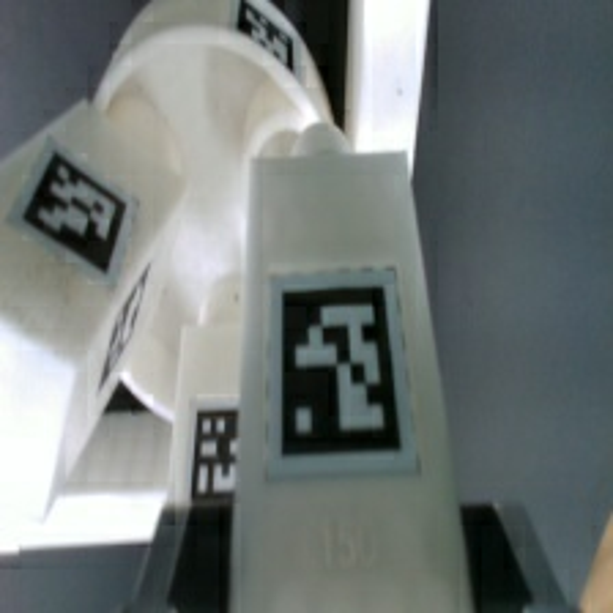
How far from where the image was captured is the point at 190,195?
0.576 ft

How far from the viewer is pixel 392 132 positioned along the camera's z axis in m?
0.150

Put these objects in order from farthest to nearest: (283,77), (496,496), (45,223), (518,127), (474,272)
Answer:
(496,496) → (474,272) → (518,127) → (283,77) → (45,223)

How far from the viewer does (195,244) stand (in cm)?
18.4

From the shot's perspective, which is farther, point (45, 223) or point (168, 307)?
point (168, 307)

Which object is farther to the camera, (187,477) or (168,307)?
(168,307)

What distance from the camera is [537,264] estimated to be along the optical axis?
210mm

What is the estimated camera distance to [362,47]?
144 millimetres

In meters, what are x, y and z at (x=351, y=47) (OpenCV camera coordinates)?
(0.015, -0.052, 0.157)

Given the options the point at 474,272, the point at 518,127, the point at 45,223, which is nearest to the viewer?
the point at 45,223

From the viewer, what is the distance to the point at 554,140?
189 mm

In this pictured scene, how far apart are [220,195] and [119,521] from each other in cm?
10.2

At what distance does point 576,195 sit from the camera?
0.199 m

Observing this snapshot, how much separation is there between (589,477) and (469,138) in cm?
16.8

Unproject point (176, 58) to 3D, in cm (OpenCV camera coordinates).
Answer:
(-4.8, -4.8, 15.3)

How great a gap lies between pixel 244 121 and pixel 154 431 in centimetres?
10.0

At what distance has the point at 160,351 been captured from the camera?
0.635 feet

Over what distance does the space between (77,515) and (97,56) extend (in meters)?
0.117

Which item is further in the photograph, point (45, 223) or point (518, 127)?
point (518, 127)

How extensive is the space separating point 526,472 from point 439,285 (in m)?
0.105

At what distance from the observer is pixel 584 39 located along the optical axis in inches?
6.90

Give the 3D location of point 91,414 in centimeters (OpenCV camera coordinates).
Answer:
(-6.1, 1.8, 12.1)
